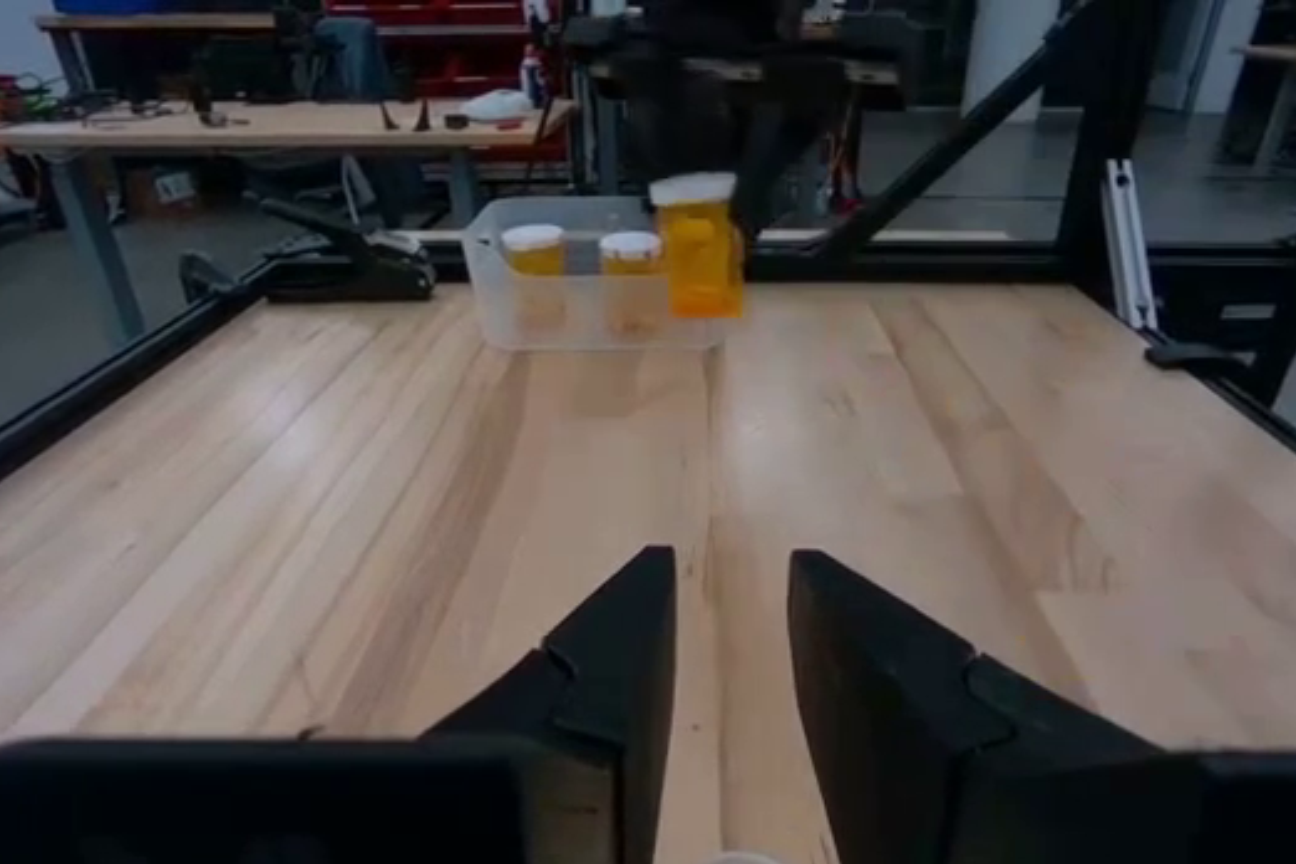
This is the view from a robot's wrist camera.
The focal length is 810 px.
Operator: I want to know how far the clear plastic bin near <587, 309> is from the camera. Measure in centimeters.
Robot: 57.3 cm
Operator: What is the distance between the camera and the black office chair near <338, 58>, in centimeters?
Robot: 303.7 cm
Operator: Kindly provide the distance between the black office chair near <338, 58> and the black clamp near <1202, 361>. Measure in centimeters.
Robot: 330.7 cm
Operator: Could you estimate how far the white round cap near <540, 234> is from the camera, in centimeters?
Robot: 56.5 cm
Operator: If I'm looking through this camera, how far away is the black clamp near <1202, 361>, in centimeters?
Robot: 55.9 cm
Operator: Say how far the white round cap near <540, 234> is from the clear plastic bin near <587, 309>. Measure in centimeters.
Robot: 6.1 cm
